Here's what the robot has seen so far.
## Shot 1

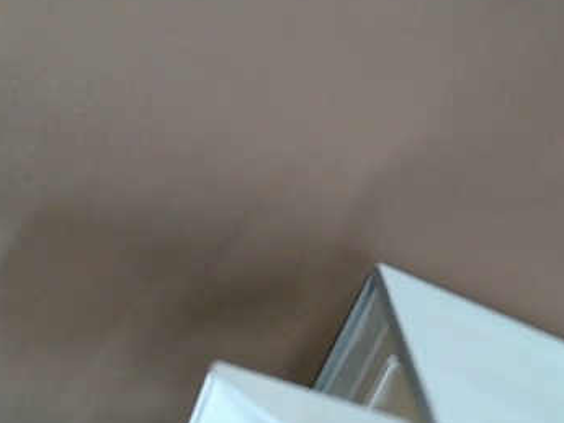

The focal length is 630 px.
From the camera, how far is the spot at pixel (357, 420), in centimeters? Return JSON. {"result_cm": 31.6}
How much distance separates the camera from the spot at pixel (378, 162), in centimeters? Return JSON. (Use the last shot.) {"result_cm": 52.0}
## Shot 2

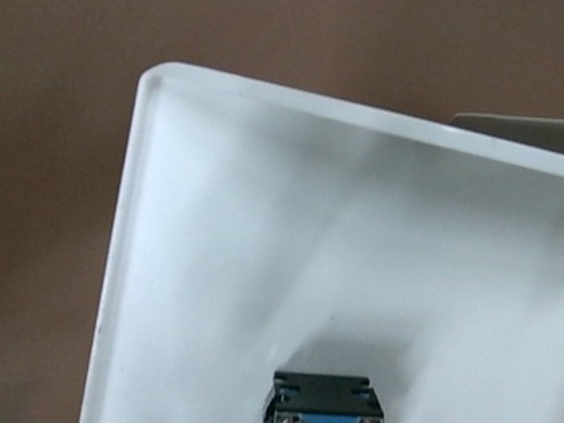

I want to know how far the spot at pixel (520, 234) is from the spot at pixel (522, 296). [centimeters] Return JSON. {"result_cm": 2.2}
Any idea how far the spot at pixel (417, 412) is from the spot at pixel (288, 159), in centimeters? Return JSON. {"result_cm": 10.0}
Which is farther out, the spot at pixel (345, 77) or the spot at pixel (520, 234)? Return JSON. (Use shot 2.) {"result": "spot at pixel (345, 77)"}
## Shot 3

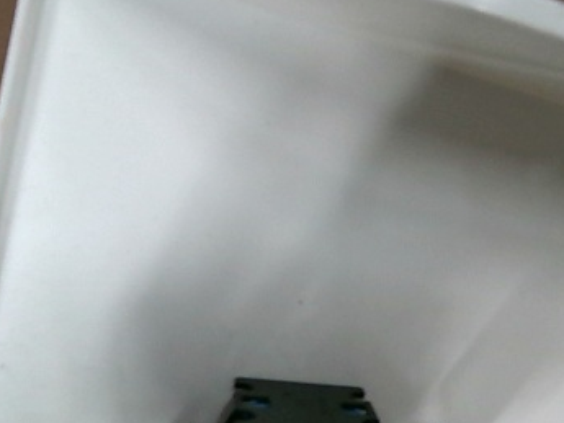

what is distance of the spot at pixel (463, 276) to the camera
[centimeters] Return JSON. {"result_cm": 15.9}
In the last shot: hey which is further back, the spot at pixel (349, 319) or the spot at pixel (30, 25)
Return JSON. {"result": "spot at pixel (349, 319)"}
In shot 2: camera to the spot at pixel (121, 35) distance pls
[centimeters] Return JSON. {"result_cm": 39.1}
